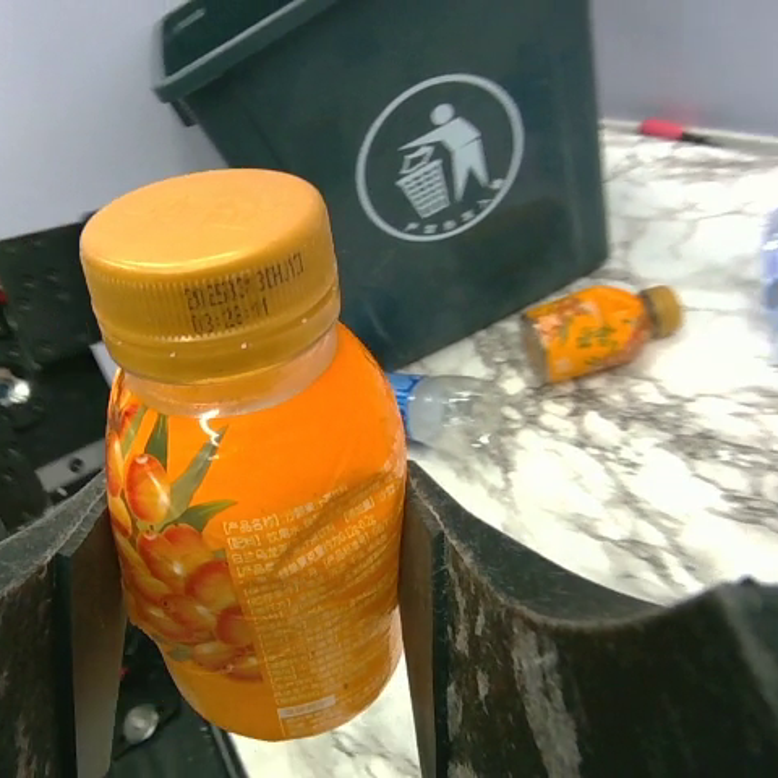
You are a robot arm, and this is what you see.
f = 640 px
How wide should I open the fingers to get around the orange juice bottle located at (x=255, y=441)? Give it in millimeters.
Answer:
~53 millimeters.
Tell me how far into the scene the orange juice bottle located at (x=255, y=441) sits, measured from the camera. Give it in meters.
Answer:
~0.099 meters.
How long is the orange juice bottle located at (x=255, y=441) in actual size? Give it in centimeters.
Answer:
~11.3 centimeters.
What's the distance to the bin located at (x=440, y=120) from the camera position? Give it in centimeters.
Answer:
~46.4 centimeters.
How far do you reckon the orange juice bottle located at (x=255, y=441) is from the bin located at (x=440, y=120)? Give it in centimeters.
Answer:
~43.5 centimeters.
